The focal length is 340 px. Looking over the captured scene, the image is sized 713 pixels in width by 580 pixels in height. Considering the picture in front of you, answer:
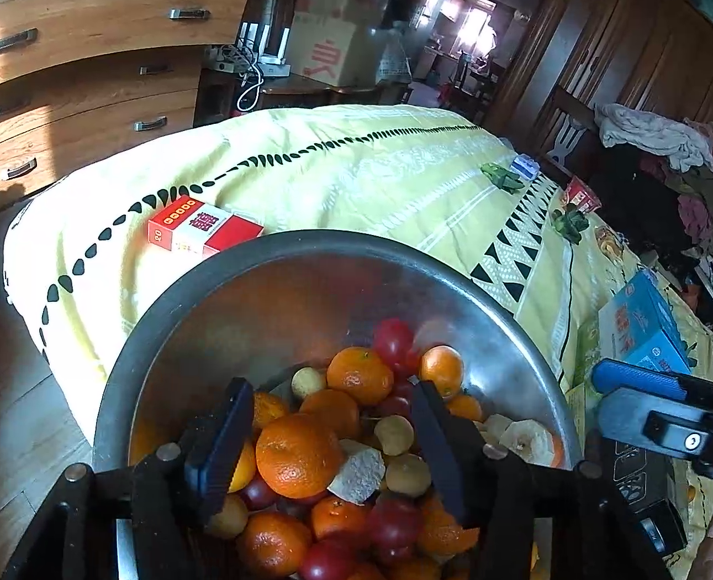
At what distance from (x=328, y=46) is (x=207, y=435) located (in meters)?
1.587

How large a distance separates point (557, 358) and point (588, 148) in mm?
1773

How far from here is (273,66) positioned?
44.43 inches

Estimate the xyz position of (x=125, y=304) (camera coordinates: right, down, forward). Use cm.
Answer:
(-16.1, 0.9, 19.8)

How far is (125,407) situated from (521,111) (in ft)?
7.228

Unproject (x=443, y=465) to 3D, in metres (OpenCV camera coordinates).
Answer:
(0.024, 0.046, 0.079)

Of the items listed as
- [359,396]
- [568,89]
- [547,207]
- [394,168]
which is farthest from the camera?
[568,89]

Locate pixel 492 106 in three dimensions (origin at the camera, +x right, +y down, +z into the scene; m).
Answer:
(0.848, -1.123, 1.760)

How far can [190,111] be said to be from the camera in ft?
2.892

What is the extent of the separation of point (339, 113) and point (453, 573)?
721 mm

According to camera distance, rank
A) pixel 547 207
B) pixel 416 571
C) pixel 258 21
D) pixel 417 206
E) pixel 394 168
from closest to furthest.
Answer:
pixel 416 571 → pixel 417 206 → pixel 394 168 → pixel 547 207 → pixel 258 21

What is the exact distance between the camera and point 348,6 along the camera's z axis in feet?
3.597

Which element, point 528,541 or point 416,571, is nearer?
point 528,541

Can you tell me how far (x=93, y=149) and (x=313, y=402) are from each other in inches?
37.76

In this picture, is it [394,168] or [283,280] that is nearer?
[283,280]

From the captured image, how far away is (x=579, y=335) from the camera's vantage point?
43.6 cm

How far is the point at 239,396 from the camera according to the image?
9.6 cm

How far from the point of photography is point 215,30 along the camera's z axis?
628 millimetres

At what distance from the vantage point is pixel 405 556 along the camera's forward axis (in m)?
0.141

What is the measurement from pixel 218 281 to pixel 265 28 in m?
1.378

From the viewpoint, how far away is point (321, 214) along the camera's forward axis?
36.7 cm

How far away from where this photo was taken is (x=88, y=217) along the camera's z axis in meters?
0.227

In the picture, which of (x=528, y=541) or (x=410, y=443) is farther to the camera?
(x=410, y=443)
